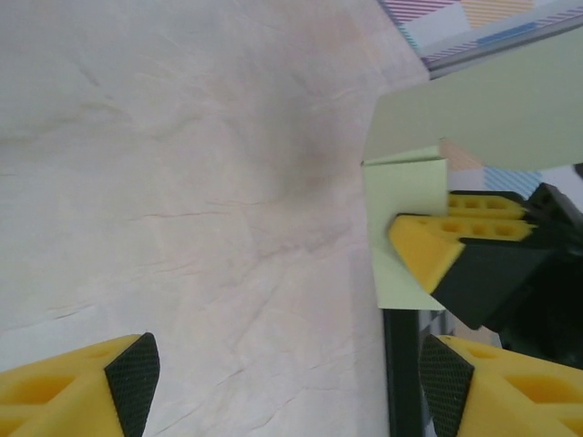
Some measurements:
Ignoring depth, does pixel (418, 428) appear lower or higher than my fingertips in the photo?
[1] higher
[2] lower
[2]

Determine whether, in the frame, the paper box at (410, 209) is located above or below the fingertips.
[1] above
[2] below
[1]

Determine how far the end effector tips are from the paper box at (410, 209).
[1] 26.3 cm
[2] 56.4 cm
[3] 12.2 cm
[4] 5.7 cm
[3]

